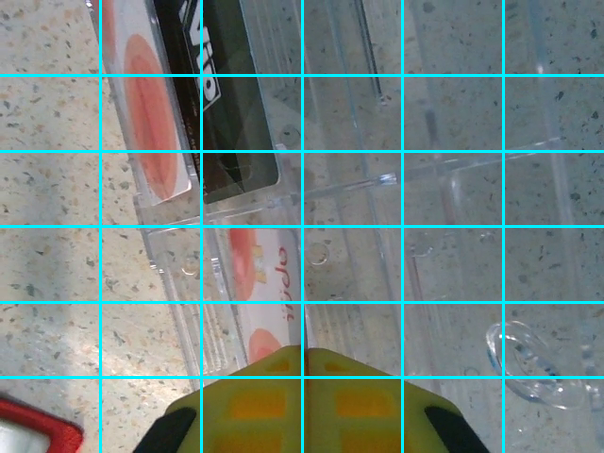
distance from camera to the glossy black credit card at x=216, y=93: 0.10m
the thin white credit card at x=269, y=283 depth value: 0.11m
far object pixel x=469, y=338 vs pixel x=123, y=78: Pixel x=469, y=338
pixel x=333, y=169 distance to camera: 0.16m
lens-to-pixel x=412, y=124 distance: 0.16m
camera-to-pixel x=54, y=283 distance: 0.15m
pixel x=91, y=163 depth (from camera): 0.15m
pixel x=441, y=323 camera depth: 0.17m
